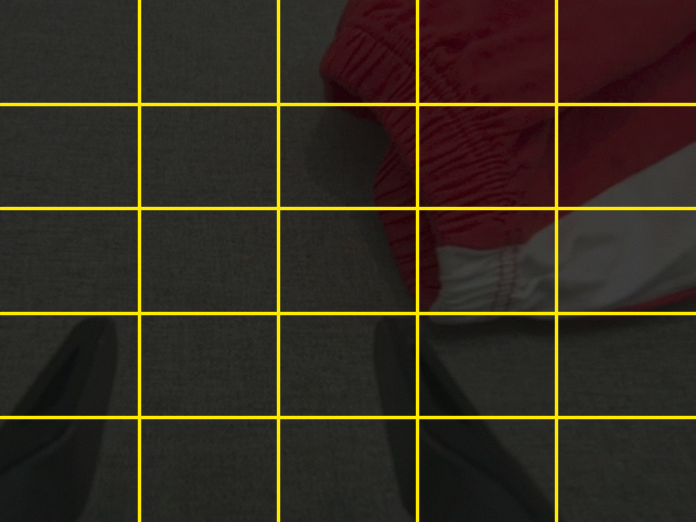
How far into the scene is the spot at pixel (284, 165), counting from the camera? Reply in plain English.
The spot at pixel (284, 165) appears at a camera distance of 0.199 m.

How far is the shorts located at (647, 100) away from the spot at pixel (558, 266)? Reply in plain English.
The direct distance between the shorts located at (647, 100) and the spot at pixel (558, 266) works out to 0.059 m.

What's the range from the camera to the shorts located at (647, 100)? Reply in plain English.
The shorts located at (647, 100) lie at roughly 0.188 m from the camera.

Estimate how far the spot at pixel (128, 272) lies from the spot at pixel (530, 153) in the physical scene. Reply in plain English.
The vector from the spot at pixel (530, 153) to the spot at pixel (128, 272) has a length of 0.100 m.

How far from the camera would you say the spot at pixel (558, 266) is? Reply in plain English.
The camera depth at the spot at pixel (558, 266) is 0.161 m.

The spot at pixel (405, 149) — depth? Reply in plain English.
The spot at pixel (405, 149) appears at a camera distance of 0.158 m.

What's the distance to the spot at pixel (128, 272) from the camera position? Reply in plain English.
The spot at pixel (128, 272) is at a depth of 0.160 m.

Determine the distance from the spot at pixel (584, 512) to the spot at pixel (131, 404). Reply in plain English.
The spot at pixel (584, 512) and the spot at pixel (131, 404) sit about 0.101 m from each other.

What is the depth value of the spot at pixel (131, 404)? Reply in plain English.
Measured from the camera, the spot at pixel (131, 404) is 0.137 m away.

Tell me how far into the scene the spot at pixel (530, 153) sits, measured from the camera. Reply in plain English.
Seen from the camera, the spot at pixel (530, 153) lies at a depth of 0.156 m.

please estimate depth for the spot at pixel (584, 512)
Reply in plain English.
The spot at pixel (584, 512) lies at roughly 0.145 m from the camera.

